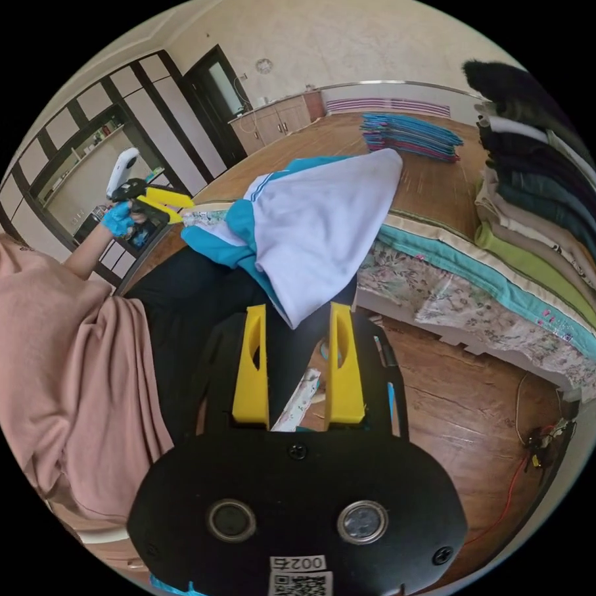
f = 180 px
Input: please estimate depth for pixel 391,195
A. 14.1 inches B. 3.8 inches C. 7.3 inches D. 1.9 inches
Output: A. 14.1 inches
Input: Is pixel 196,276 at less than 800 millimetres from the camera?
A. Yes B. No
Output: A. Yes
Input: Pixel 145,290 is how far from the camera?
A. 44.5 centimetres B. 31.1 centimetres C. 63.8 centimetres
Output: B. 31.1 centimetres
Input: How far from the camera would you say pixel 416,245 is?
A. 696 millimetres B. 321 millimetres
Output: B. 321 millimetres
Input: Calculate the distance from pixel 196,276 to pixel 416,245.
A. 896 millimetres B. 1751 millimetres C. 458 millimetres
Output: C. 458 millimetres
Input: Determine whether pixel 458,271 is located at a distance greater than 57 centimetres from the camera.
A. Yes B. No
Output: B. No
